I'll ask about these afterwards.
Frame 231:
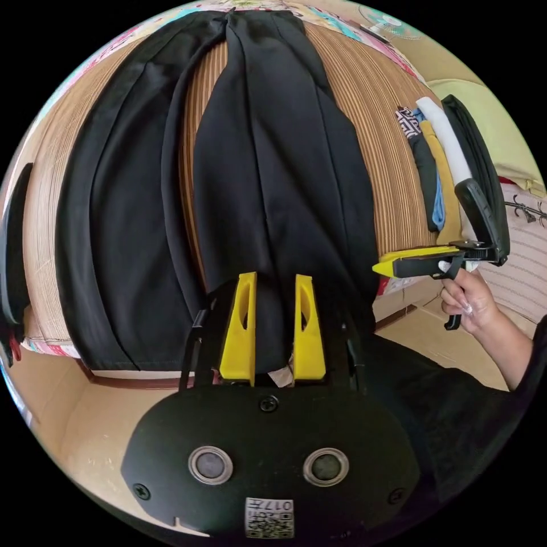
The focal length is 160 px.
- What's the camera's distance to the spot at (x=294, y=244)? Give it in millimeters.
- 143 mm
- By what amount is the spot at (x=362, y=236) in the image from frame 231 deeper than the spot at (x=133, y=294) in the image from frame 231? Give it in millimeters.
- 45 mm
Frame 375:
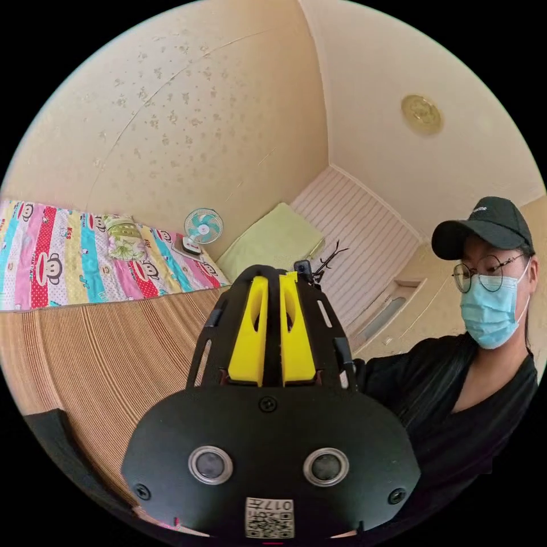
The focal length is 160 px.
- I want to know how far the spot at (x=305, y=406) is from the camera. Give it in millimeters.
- 45 mm
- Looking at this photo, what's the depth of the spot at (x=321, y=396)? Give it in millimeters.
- 48 mm
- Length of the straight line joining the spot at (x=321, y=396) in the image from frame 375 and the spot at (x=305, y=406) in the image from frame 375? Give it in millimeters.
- 7 mm
